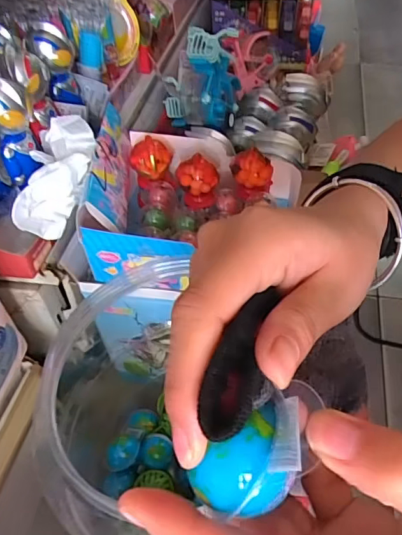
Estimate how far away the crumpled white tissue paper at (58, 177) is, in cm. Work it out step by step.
Opposite edges: (74, 114), (34, 235)
Real size ≈ 11.6 cm
Size in the image = √((74 − 34)² + (235 − 114)²) = 127 px
Focal length ≈ 460 px
Depth = focal length × real size ÷ size in the image = 460 × 11.6 ÷ 127 = 42.0 cm
